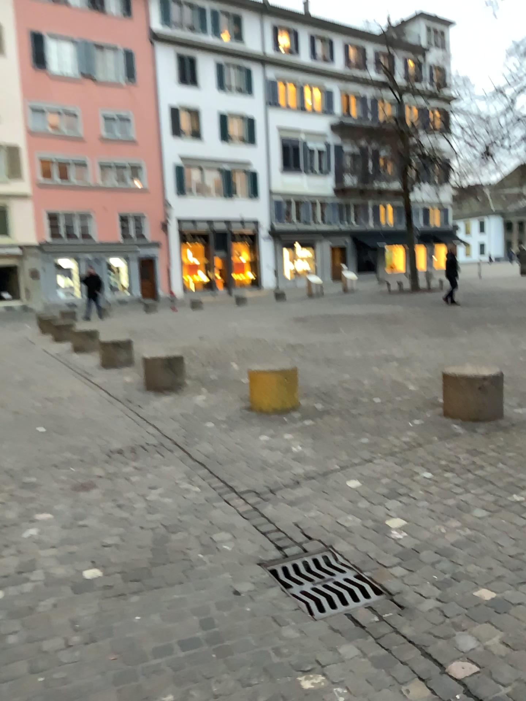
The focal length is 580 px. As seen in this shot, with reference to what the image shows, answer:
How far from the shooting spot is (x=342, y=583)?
8.40 feet

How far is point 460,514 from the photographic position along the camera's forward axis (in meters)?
3.10

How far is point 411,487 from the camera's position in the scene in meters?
3.52

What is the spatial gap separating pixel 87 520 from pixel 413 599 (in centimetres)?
180

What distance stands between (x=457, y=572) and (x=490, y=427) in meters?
2.16

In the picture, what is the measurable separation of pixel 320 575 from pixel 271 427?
88.0 inches

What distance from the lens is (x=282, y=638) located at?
218 centimetres

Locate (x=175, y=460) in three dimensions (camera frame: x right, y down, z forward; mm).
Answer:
(-635, 861, 4281)

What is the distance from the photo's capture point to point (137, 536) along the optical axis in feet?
9.95

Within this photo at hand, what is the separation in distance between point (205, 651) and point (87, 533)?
47.9 inches

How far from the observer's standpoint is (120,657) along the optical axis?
2.07m

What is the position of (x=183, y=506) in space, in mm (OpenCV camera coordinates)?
(-459, 961, 3420)

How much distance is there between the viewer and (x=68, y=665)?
204cm

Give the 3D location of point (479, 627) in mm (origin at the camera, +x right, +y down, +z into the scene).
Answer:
(808, 1056, 2166)

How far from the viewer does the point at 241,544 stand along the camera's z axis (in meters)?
2.94

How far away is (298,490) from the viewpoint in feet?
11.8
